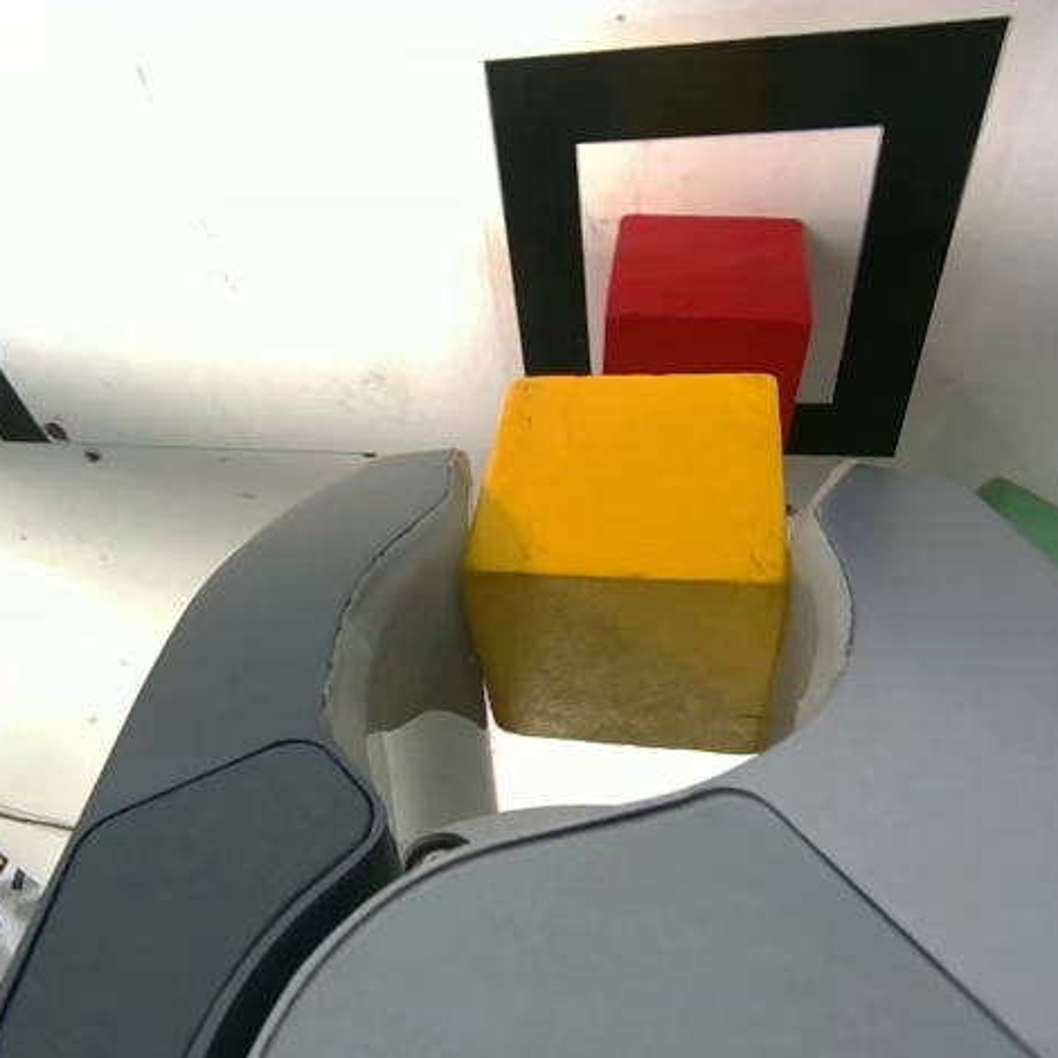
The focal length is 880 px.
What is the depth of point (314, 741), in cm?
7.5
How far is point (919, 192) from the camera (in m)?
0.18
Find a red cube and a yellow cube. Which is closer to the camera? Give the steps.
Red cube: at (710, 293), depth ≈ 17.5 cm
Yellow cube: at (624, 575), depth ≈ 10.0 cm
Comparison: 10.0 < 17.5
Answer: yellow cube
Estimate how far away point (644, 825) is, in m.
0.06
